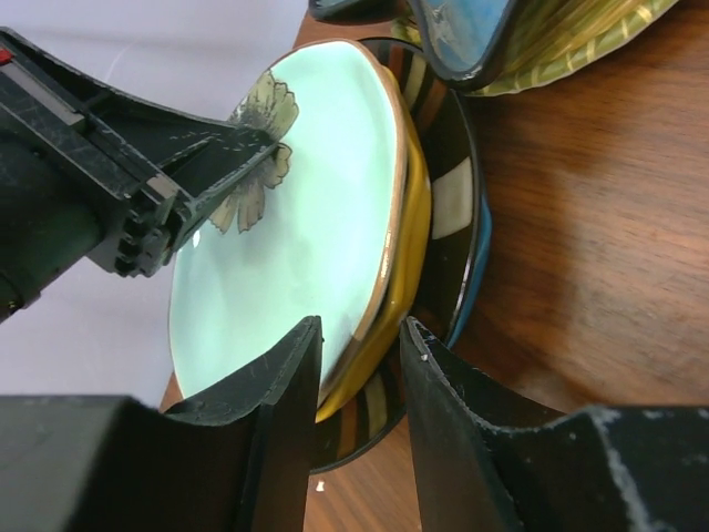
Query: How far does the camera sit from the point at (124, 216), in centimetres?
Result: 15.9
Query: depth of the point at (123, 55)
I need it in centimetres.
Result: 32.3
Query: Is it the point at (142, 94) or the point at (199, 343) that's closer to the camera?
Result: point at (199, 343)
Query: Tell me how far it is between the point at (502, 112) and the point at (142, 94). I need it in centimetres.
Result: 28.1
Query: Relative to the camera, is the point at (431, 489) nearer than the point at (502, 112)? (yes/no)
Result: yes
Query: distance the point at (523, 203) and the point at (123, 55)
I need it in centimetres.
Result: 31.0
